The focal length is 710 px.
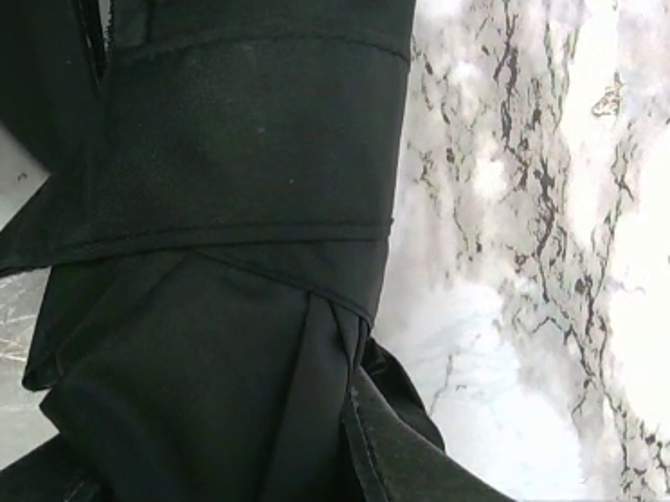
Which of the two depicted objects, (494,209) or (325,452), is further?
(494,209)

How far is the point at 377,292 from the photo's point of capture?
0.110 meters

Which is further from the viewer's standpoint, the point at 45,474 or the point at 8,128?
the point at 8,128

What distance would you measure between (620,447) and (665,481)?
17 mm

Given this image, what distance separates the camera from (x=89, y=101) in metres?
0.119

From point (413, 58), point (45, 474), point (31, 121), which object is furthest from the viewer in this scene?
point (413, 58)

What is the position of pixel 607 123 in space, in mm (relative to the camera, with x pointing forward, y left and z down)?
(168, -62, -29)

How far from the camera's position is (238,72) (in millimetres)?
97

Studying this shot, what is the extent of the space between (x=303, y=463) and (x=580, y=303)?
105 mm

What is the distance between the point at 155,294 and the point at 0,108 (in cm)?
6.1

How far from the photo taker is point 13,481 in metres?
0.078

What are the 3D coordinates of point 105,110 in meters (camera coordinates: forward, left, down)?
(0.101, 0.033, -0.020)

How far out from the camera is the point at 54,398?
0.088 meters

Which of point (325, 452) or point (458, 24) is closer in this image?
point (325, 452)

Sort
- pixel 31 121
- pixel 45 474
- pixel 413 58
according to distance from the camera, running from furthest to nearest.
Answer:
pixel 413 58 → pixel 31 121 → pixel 45 474

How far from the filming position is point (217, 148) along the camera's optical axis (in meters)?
0.096

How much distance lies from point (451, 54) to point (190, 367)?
3.96 inches

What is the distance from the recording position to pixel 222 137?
9.6cm

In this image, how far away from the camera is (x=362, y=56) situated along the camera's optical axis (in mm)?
104

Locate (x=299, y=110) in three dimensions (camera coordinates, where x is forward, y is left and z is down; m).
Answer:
(0.099, 0.005, -0.019)

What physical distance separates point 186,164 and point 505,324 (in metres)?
0.100

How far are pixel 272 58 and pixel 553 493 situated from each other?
0.134 metres

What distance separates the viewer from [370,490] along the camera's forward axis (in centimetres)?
7.9
